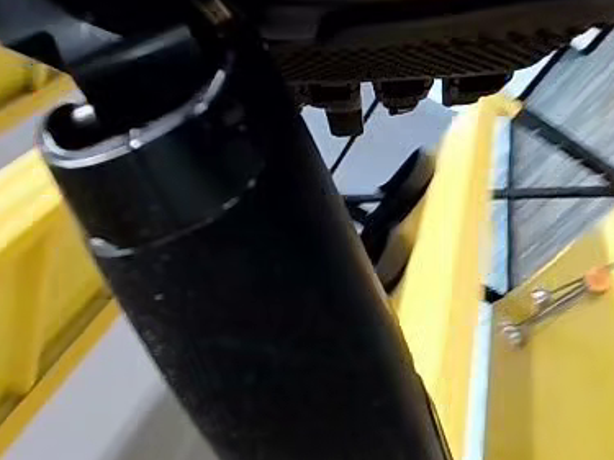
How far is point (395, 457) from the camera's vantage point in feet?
0.270

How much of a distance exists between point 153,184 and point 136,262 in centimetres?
1.0

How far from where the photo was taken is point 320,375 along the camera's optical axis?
0.070 metres

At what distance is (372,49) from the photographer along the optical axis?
6.0 centimetres

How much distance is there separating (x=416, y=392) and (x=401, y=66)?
0.052 metres

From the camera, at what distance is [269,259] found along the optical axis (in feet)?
0.199

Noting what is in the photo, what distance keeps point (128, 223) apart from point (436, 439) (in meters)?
0.067

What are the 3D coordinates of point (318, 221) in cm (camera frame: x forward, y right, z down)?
(6.3, 0.1, -0.1)

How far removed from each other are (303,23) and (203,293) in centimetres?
3.4

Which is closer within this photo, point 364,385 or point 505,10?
point 505,10

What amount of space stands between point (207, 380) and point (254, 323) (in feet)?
0.036

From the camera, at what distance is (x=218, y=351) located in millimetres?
66

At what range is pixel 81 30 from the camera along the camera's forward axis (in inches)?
2.22

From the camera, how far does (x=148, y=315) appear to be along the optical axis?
64 mm

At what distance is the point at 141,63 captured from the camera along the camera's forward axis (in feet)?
0.179

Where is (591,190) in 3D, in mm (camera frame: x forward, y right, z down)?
(992, 594, -83)

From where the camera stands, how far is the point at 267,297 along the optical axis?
63mm

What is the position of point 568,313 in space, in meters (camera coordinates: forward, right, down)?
(0.966, 0.525, 0.167)

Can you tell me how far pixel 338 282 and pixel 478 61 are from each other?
3.6cm
